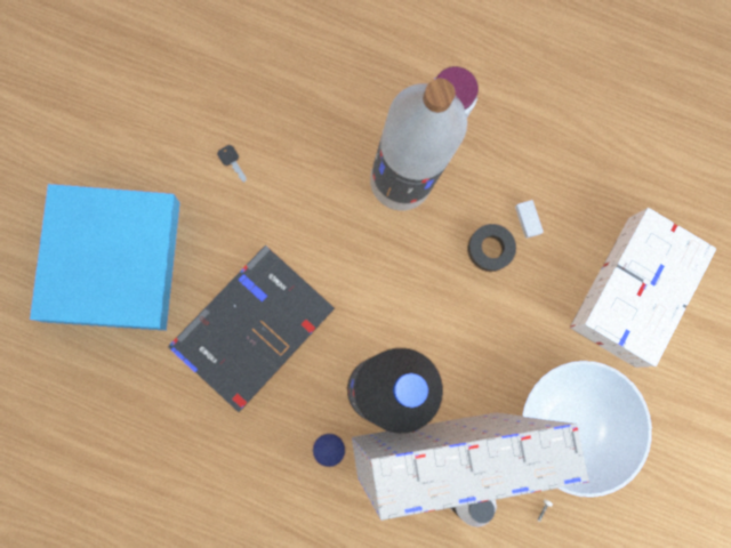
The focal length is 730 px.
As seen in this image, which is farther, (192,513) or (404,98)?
(192,513)

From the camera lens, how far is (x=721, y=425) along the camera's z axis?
101.3 centimetres

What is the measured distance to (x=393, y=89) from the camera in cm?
105.1

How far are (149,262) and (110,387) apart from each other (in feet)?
0.57

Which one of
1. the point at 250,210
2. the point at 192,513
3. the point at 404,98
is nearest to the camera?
the point at 404,98

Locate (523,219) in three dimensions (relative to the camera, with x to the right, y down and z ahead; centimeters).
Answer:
(22.1, -7.6, 102.3)

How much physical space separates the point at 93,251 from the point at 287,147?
0.968ft

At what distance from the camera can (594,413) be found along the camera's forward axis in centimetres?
99.7

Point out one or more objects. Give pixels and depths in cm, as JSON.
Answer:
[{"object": "bottle", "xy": [396, 389], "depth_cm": 67.7}, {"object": "book", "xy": [251, 328], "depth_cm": 97.3}, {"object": "bowl", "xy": [599, 419], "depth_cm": 99.6}, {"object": "key", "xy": [231, 159], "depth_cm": 101.4}]

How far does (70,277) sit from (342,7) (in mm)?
537

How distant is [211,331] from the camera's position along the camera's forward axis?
968 millimetres

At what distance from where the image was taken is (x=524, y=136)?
1056 mm

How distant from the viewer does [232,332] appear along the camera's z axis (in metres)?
0.97

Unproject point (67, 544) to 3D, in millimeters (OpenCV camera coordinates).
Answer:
(-376, 341, 925)

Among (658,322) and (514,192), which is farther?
(514,192)

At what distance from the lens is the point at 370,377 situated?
739 mm

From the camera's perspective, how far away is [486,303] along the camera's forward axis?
3.326 ft

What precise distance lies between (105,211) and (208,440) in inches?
12.80
